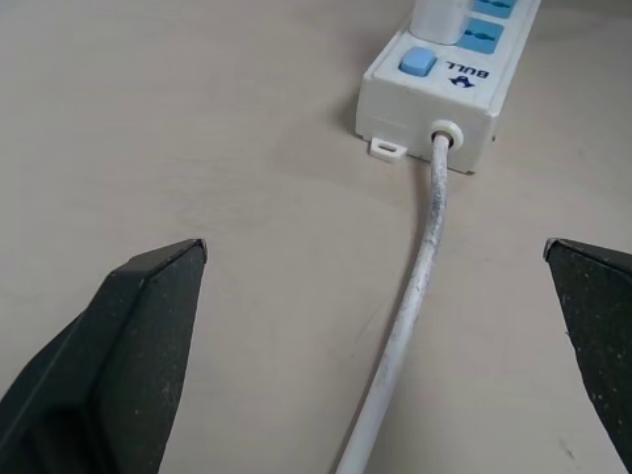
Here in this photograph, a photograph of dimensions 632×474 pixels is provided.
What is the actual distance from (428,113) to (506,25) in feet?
0.229

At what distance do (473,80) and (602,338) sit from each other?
0.469 feet

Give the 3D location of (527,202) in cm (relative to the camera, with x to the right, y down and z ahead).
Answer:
(8.6, -1.4, 20.8)

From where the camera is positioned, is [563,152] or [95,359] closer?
[95,359]

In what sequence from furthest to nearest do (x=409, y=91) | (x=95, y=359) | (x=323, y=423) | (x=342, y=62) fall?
(x=342, y=62)
(x=409, y=91)
(x=323, y=423)
(x=95, y=359)

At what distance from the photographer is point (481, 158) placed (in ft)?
0.680

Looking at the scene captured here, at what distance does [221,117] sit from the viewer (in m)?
0.227

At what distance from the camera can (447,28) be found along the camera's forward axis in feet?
0.694

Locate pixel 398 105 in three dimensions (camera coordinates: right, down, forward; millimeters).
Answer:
(33, -53, 204)

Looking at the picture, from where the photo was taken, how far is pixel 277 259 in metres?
0.176

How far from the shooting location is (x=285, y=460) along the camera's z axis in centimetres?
13.3

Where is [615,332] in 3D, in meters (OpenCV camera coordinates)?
(0.046, 0.015, 0.079)

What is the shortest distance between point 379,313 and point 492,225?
0.214 feet

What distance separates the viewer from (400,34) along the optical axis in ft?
0.747

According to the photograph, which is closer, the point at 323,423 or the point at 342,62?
the point at 323,423

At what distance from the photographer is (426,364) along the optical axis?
0.157 m

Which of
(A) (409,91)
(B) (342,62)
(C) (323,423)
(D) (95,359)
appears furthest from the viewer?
(B) (342,62)

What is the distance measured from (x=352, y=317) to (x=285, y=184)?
6.4 centimetres

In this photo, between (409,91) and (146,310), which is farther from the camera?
(409,91)

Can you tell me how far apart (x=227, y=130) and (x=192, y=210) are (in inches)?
1.87

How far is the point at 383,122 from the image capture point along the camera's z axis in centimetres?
21.3

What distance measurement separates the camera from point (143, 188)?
0.200 meters

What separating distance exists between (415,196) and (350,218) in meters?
0.031
